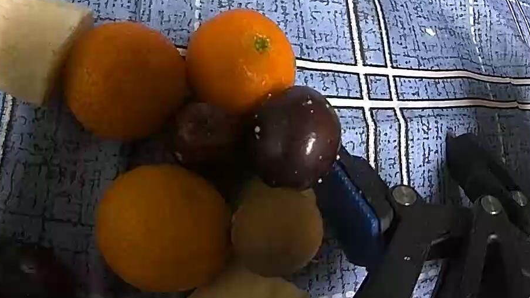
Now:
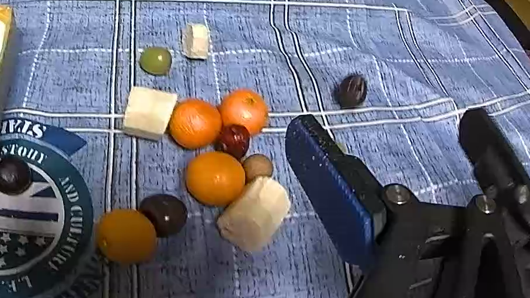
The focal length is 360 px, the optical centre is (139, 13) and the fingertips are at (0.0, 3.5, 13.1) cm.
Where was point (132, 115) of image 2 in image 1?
out of view
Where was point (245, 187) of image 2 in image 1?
[223, 272]
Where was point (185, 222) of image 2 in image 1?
out of view
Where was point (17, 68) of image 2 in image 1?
out of view
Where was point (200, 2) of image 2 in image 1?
out of view
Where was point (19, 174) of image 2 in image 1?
out of view
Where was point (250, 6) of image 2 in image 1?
out of view
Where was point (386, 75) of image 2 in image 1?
[480, 15]
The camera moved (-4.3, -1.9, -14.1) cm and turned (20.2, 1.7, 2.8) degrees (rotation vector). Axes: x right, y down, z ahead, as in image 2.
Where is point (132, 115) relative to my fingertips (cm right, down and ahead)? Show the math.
Match in image 1: out of view, so can't triangulate
Depth by eye ≈ 22.3 cm
Right of the camera ≈ -0.5 cm
Down from the camera ≈ 6.5 cm
From the fingertips = (right, down, depth) - fingertips = (-0.5, 6.5, 22.3) - (0.0, 3.5, 13.1) = (-0.5, 3.0, 9.2) cm
Between the fingers? no
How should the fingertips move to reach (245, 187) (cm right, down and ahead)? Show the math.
Match in image 1: (223, 272)
Lens distortion: large, but it has little effect on this depth
Corrected for the turn = (223, 272) rotated by (-20.2, -1.7, -2.8) degrees = (268, 533)
Shift in y = 533 - 187 = 346 px
Pixels from centre = 533 - 13 = 520 px
Depth = (focal length · move down - pixels from centre · move ahead) / shift = (360 · (-1.9) - 520 · (-14.1)) / 346 = (-684 - (-7332)) / 346 = 6648 / 346 = 19.2 cm
Right of the camera ≈ 6.4 cm
Down from the camera ≈ 10.5 cm
From the fingertips = (right, down, depth) - fingertips = (6.4, 10.5, 19.2) - (0.0, 3.5, 13.1) = (6.4, 7.0, 6.1) cm
Between the fingers? no
